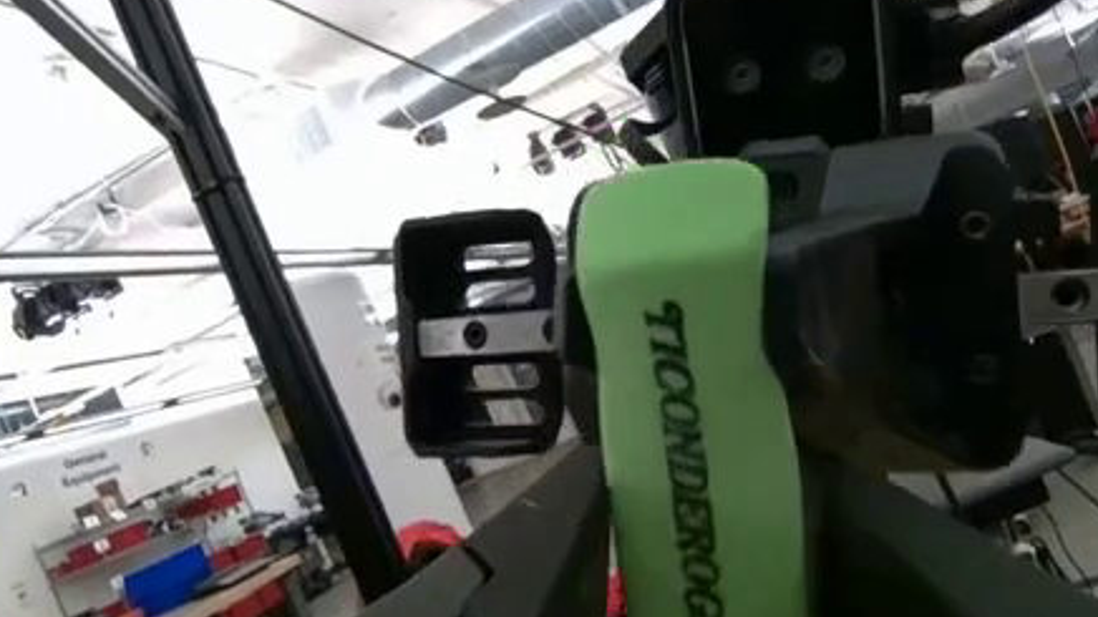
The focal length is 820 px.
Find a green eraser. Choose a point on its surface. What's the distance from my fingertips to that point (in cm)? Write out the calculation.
Where the fingertips would meet: pixel (706, 477), depth ≈ 10.9 cm
Green eraser: pixel (703, 464), depth ≈ 9.1 cm
Forward = object depth - fingertip depth = 9.1 - 10.9 = -1.8 cm
Right of the fingertips ≈ -0.2 cm
Down from the fingertips ≈ -0.4 cm
Distance = √(forward² + right² + down²) = √((-1.8)² + (-0.2)² + (-0.4)²) = 1.9 cm
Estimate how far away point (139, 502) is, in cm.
481.6
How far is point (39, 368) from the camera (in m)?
4.59
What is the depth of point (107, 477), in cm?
478.4
